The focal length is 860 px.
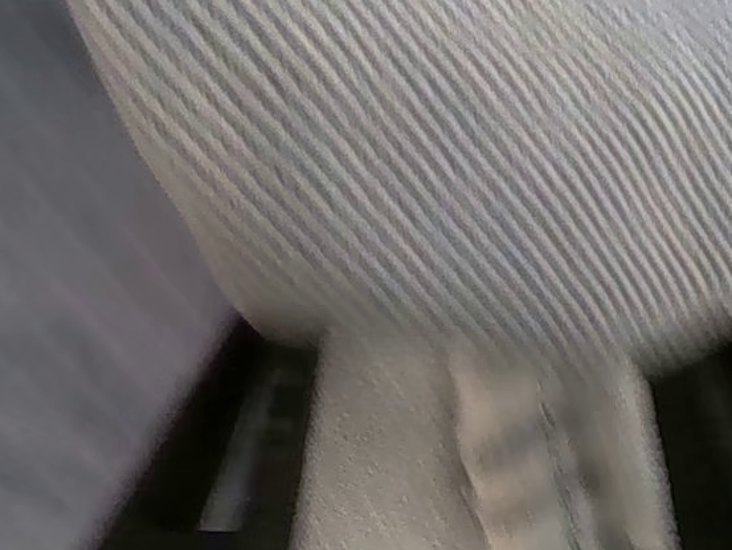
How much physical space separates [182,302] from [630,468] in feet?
0.258

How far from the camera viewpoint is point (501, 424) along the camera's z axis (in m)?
0.142

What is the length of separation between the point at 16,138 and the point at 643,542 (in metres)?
0.121

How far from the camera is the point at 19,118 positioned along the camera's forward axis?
132 mm

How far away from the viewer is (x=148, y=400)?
14.4cm

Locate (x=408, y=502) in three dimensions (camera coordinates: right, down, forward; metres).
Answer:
(0.007, 0.039, 0.145)

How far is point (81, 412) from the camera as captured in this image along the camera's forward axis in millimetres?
143

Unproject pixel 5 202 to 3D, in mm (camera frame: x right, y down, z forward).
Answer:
(-55, -11, 134)

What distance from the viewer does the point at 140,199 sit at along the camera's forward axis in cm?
13.7

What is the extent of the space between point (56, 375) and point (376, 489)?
56 millimetres

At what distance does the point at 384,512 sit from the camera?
145 millimetres

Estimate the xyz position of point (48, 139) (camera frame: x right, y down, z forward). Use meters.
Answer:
(-0.048, -0.020, 0.133)

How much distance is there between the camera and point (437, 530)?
5.77 inches

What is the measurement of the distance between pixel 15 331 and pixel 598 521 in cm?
10.1

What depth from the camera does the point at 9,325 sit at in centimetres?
13.9

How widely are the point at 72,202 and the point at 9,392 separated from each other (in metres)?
0.033

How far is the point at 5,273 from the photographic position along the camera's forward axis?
0.449 ft
